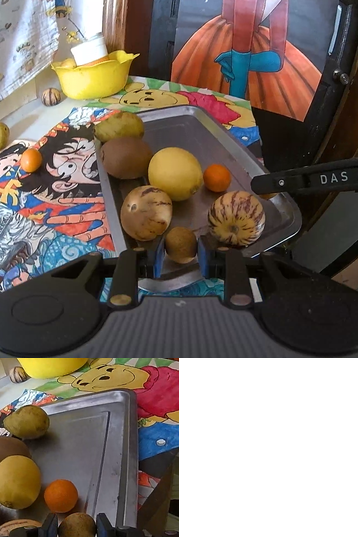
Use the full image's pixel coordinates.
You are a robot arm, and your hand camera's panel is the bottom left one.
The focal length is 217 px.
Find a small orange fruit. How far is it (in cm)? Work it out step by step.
Position in the image: (60, 495)
Opposite edges: (47, 506), (75, 486)
Apparent size = √((75 − 47)² + (506 − 486)²) = 34 px
Real size ≈ 3.4 cm
Depth = focal length × real size ÷ apparent size = 217 × 3.4 ÷ 34 = 21.7 cm
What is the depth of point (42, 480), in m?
0.26
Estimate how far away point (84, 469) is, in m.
0.25
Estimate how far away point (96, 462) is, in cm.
25.3
